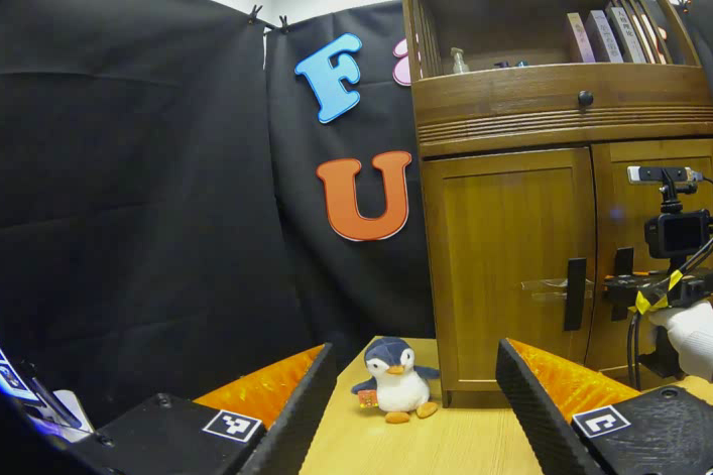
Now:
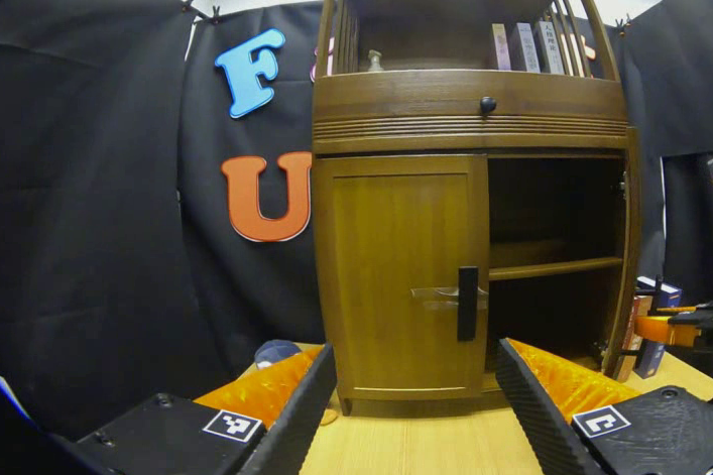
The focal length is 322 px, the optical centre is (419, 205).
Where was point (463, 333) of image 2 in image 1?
[569, 323]
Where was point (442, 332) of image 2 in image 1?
[548, 322]
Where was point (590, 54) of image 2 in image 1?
[662, 35]
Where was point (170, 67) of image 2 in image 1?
[250, 78]
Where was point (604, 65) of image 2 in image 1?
[681, 47]
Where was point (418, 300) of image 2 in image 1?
[526, 292]
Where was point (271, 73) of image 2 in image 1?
[354, 76]
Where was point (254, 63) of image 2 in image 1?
[335, 68]
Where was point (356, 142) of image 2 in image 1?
[462, 143]
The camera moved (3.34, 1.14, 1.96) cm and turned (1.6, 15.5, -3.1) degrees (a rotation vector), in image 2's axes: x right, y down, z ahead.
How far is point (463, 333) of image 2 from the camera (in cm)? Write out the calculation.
Match in image 1: (569, 323)
Lens distortion: too large to triangulate
Depth by eye ≈ 46.0 cm
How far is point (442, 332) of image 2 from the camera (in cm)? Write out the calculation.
Match in image 1: (548, 322)
Lens distortion: too large to triangulate
Depth by eye ≈ 48.9 cm
